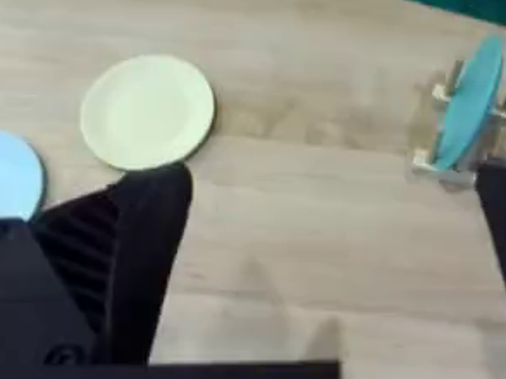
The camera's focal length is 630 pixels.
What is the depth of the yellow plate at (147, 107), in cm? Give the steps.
Real size ≈ 11.5 cm
Opposite edges: (80, 128), (212, 95)
Apparent size = √((212 − 80)² + (128 − 95)²) = 136 px
Distance = focal length × real size / apparent size = 630 × 11.5 / 136 = 53.3 cm
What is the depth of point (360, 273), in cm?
49.0
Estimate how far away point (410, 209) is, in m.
0.515
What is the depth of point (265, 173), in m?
0.528
